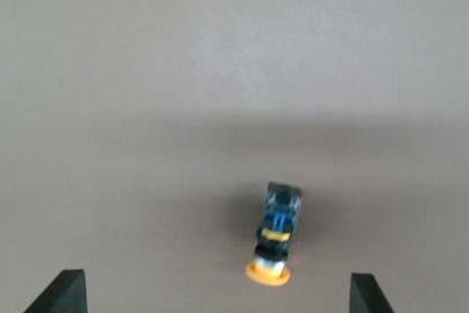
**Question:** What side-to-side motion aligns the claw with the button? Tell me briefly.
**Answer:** Looks like 1.2 inches right.

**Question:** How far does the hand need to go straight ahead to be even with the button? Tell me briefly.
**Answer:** 8.1 inches in the pointing direction.

